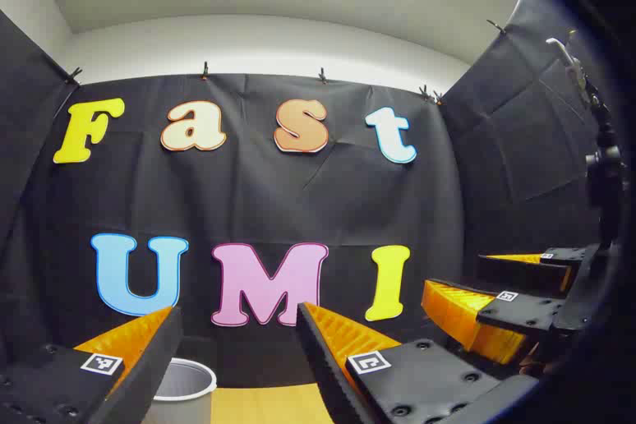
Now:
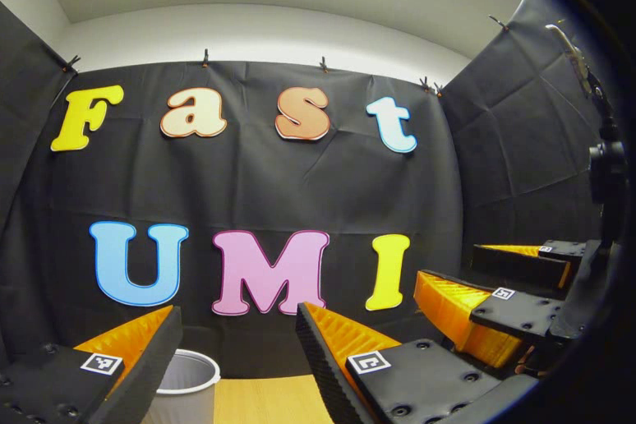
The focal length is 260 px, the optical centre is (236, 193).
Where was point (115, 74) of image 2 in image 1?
[116, 87]
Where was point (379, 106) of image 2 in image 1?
[378, 117]
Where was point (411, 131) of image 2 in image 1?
[410, 141]
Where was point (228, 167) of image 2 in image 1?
[227, 180]
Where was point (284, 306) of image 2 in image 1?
[283, 317]
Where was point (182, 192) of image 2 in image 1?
[182, 205]
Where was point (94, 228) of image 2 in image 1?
[95, 240]
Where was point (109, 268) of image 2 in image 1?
[110, 279]
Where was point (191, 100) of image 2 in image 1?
[190, 113]
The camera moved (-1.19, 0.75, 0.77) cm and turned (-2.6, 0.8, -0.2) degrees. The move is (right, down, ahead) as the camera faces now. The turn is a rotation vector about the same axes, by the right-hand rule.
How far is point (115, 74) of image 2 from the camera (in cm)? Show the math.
In image 1: (116, 87)
Lens distortion: too large to triangulate
Estimated depth ≈ 77.6 cm
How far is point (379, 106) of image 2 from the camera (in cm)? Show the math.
In image 1: (378, 117)
Lens distortion: too large to triangulate
Estimated depth ≈ 73.8 cm
